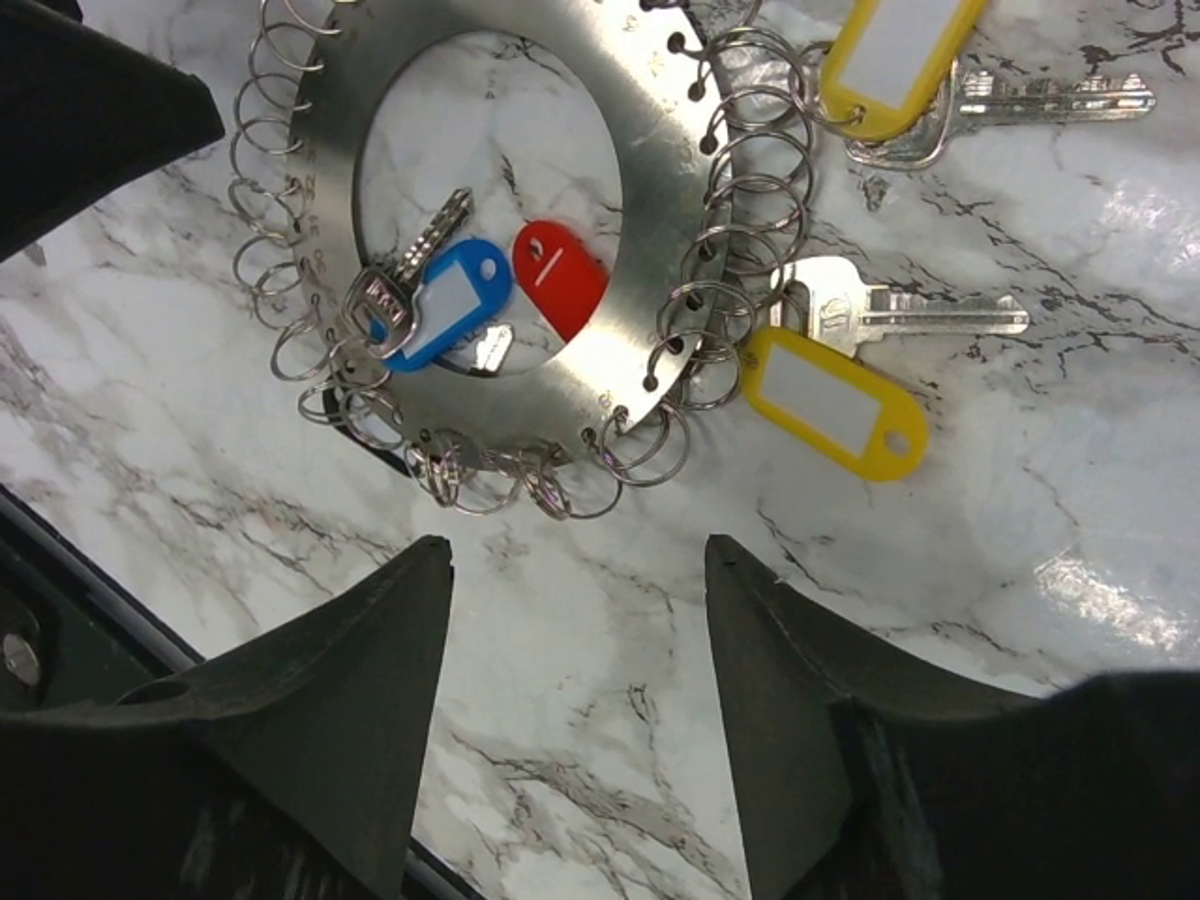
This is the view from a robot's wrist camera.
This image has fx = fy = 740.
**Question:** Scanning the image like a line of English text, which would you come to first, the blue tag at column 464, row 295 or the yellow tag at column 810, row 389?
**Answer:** The blue tag

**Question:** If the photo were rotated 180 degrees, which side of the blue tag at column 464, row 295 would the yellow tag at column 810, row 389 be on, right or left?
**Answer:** Left

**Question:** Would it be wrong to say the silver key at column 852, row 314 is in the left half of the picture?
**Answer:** Yes

